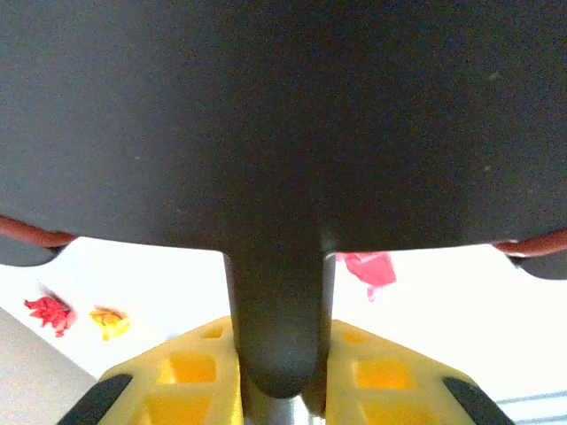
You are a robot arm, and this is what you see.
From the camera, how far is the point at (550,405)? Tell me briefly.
The camera depth at the point at (550,405) is 275 millimeters.
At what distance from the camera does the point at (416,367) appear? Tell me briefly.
The point at (416,367) sits 67 millimeters from the camera.
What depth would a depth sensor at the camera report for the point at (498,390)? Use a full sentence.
From where the picture was taken, the point at (498,390) is about 289 millimeters away.
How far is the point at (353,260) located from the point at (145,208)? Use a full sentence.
distance from the point at (353,260) to the point at (145,208) is roughly 189 millimeters
